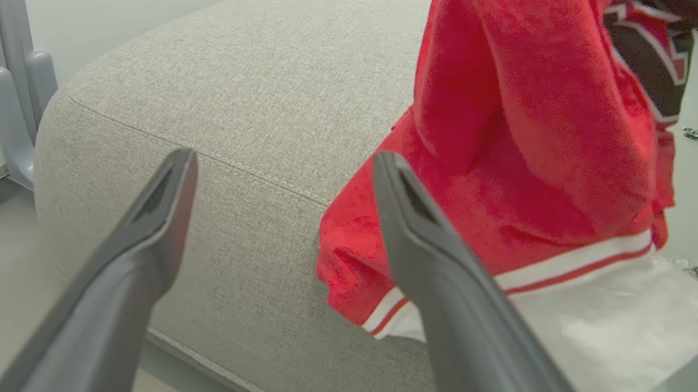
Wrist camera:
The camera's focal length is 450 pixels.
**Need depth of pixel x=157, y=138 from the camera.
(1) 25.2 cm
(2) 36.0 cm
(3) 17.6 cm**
(2) 36.0 cm

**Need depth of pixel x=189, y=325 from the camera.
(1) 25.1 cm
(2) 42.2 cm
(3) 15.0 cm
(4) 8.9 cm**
(2) 42.2 cm

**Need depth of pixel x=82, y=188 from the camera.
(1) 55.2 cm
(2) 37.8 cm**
(2) 37.8 cm

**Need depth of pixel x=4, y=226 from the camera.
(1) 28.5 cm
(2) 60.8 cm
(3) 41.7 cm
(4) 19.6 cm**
(2) 60.8 cm

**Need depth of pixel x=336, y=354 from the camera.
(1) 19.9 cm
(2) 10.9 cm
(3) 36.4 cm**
(3) 36.4 cm

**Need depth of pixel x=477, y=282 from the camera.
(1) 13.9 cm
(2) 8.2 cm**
(2) 8.2 cm

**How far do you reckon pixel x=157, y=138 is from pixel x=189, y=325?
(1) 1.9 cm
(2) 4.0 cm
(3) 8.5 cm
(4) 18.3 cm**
(4) 18.3 cm

